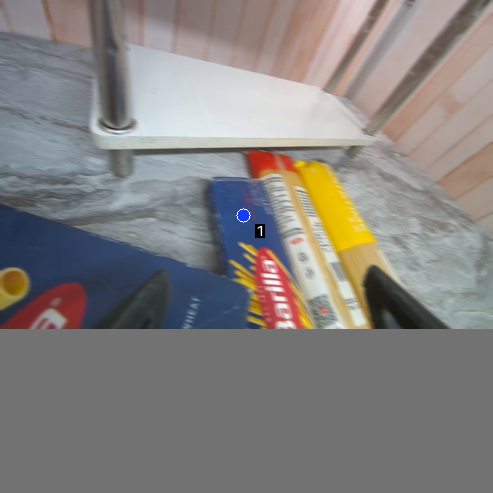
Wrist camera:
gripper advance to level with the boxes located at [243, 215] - 10.9 cm
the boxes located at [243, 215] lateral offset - 2.2 cm to the left
